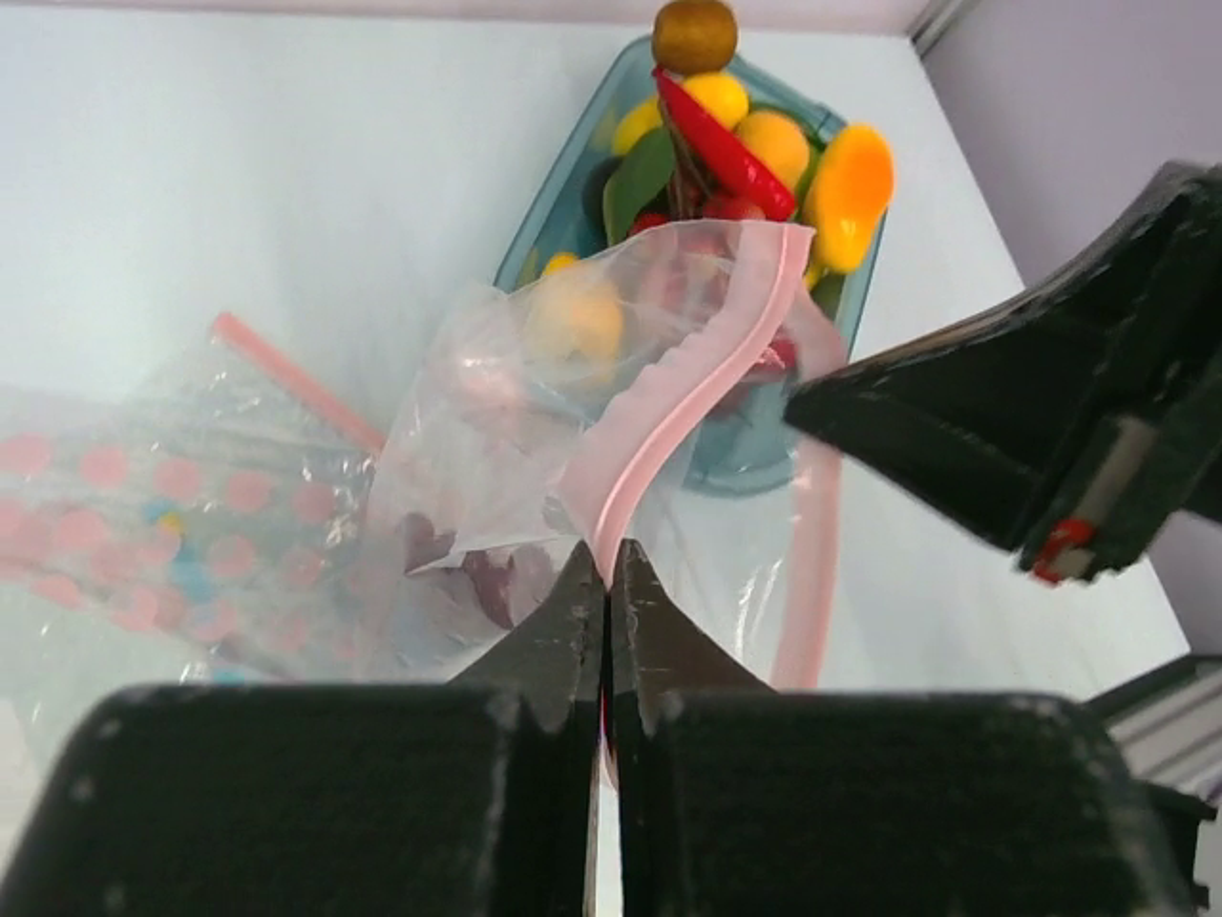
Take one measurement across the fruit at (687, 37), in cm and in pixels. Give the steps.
Real size ~ 6.3 cm
Endpoints: (652, 37), (736, 37)
Size in the image = 736 - 652 = 84 px
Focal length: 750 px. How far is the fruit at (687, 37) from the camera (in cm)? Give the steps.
Distance = focal length * real size / size in the image = 750 * 6.3 / 84 = 56.2 cm
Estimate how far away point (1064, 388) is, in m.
0.178
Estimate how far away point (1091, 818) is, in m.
0.030
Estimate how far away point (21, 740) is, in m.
0.385
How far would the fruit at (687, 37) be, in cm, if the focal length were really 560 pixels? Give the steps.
Distance = focal length * real size / size in the image = 560 * 6.3 / 84 = 42.0 cm
